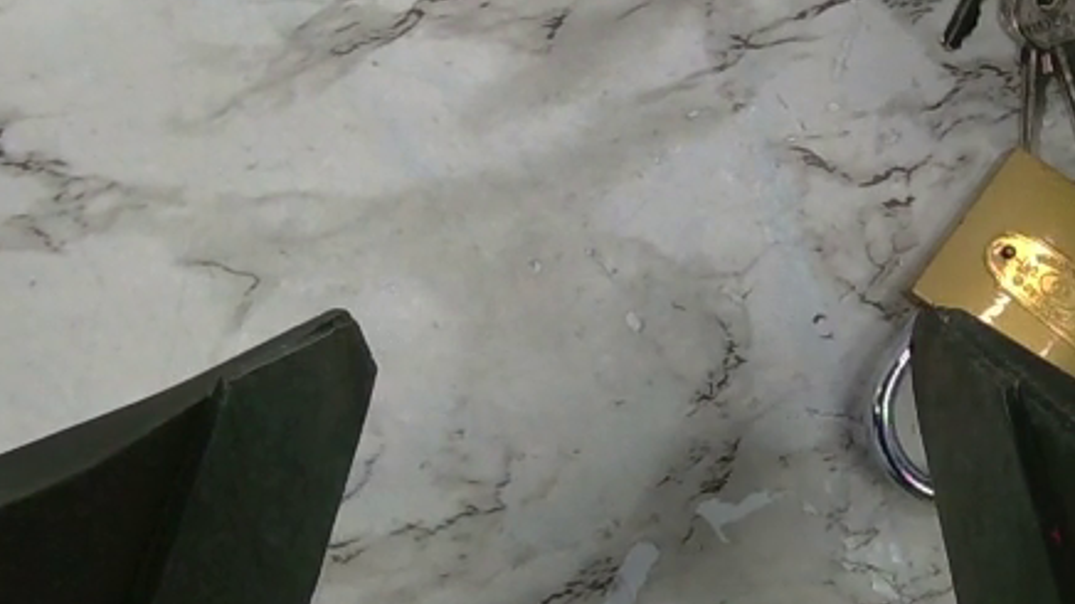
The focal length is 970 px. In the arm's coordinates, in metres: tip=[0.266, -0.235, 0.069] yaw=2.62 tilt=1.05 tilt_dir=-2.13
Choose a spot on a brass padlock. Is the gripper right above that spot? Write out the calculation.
Brass padlock: at (1039, 260)
Where the gripper would land: (631, 343)
Gap right in the picture: about 0.082 m
Gap up in the picture: about 0.016 m
Picture right, in the arm's axes = (cos(yaw), sin(yaw)) = (cos(2.62), sin(2.62)) = (-0.867, 0.498)
Picture up, in the arm's axes = (-sin(yaw), cos(yaw)) = (-0.498, -0.867)
Move = gap right * picture right + gap up * picture up = 0.082 * (-0.867, 0.498) + 0.016 * (-0.498, -0.867) = (-0.079, 0.027) m
Target = tip + move = (0.266, -0.235) + (-0.079, 0.027) = (0.187, -0.208) m
Length of the move = sqrt((-0.079)^2 + 0.027^2) = 0.083 m
Lined up (within 0.02 m)? 0.083 >= 0.02, so no
